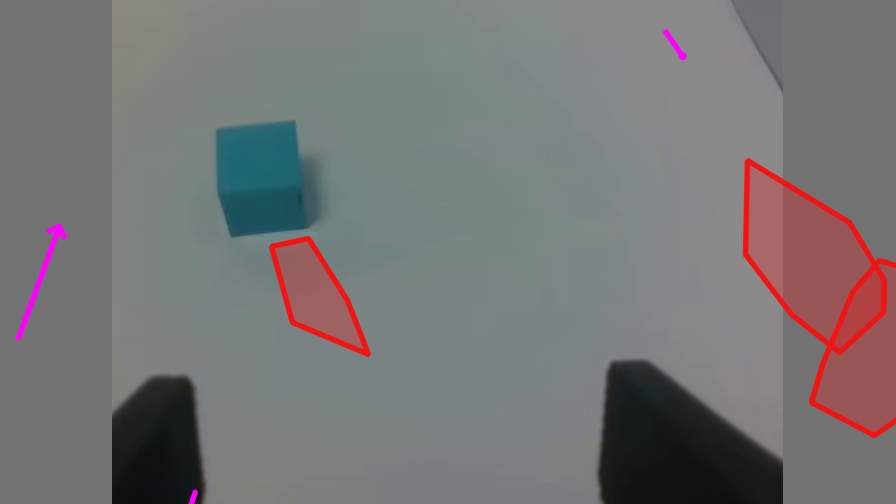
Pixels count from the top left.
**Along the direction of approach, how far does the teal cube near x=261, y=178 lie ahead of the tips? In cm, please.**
21.9

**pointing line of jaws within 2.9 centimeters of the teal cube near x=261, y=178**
no

